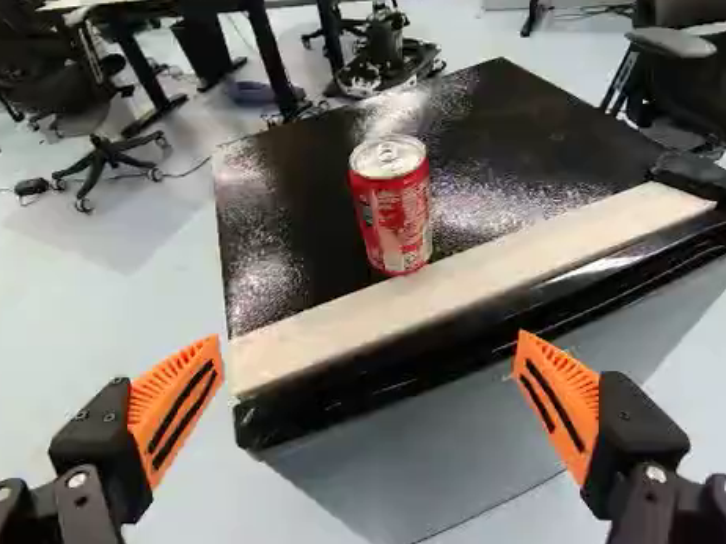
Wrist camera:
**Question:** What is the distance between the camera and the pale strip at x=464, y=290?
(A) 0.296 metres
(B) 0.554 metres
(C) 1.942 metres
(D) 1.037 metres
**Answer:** (A) 0.296 metres

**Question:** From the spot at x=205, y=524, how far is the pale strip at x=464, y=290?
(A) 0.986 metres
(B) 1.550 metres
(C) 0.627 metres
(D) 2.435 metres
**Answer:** (A) 0.986 metres

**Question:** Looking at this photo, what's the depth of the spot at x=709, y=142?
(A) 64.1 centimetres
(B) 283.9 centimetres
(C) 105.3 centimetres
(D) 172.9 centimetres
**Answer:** (C) 105.3 centimetres

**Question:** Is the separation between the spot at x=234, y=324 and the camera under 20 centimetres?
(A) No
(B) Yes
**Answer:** (A) No

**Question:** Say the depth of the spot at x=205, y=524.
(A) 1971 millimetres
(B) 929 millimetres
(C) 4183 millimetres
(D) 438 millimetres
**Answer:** (B) 929 millimetres

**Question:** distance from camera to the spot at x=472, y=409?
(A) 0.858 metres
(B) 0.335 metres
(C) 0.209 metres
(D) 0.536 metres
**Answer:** (B) 0.335 metres

